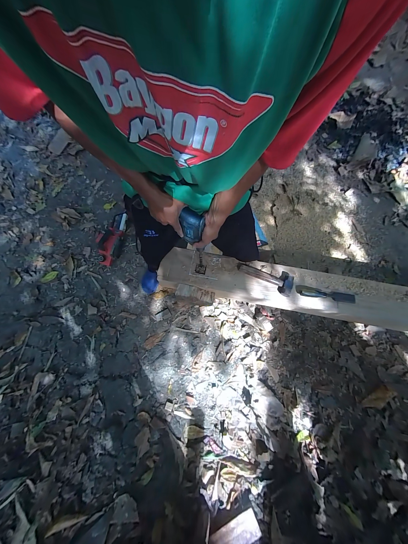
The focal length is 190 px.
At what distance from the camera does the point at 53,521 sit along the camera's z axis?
2.780 ft

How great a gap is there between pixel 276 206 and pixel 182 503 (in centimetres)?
171.1

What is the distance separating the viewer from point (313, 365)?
3.457 feet

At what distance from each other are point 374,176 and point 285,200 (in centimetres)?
69.1

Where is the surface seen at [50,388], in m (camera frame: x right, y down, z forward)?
(-0.844, 0.639, 1.047)

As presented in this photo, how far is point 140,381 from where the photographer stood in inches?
41.53

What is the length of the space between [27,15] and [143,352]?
1181 millimetres

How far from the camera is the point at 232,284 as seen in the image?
0.829m

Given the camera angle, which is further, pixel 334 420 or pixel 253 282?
pixel 334 420

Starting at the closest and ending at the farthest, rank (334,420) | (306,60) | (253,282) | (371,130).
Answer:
(306,60) < (253,282) < (334,420) < (371,130)

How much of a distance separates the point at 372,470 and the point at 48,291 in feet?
6.427

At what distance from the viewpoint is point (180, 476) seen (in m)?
0.900

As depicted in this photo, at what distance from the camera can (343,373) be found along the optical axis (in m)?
1.027

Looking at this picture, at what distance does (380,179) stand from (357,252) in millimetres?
624

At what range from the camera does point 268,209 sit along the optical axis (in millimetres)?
1391

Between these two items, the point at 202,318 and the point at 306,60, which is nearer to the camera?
the point at 306,60

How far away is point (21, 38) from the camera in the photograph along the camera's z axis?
0.156 metres

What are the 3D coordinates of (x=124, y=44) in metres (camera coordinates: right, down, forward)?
(-0.066, -0.188, 0.158)

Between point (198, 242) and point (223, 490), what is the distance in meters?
1.129

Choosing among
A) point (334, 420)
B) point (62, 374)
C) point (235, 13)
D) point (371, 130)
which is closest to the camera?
point (235, 13)

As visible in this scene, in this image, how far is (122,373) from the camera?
1068 mm

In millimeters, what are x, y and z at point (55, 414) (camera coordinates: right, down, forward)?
(-784, 749, 1005)

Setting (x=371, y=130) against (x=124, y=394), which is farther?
(x=371, y=130)
